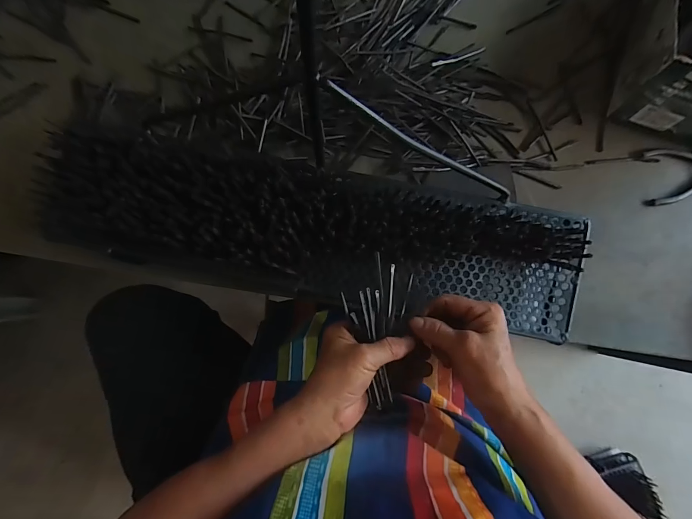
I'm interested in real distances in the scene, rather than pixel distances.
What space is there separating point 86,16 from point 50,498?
128.7 cm

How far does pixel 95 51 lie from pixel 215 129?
221 millimetres

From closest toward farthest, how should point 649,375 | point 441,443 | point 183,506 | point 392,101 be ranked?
point 183,506
point 441,443
point 392,101
point 649,375

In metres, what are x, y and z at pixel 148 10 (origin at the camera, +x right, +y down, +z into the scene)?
(-0.291, -0.367, 0.504)

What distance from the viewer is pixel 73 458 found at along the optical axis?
1.06m

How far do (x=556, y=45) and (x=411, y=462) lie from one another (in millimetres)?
599

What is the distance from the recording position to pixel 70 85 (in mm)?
498

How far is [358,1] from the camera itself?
0.51 meters

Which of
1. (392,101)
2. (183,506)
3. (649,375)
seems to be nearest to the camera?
(183,506)

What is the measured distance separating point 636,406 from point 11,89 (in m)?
1.59

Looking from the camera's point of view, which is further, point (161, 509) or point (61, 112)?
point (61, 112)

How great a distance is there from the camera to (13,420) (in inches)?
40.52

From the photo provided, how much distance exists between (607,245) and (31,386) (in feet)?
5.01

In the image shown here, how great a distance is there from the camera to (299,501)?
0.836 ft

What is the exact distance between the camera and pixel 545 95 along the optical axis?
49.8 cm

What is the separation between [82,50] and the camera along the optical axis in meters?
0.50

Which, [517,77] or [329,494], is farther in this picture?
[517,77]

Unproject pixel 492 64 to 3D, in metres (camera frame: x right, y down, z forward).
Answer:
(0.216, -0.289, 0.507)

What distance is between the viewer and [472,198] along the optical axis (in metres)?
0.39

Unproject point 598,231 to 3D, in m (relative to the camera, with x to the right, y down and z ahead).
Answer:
(0.349, -0.039, 0.475)

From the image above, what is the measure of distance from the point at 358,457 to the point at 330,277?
0.18 metres

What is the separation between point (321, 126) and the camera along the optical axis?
0.47 meters

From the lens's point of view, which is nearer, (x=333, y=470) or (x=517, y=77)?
(x=333, y=470)
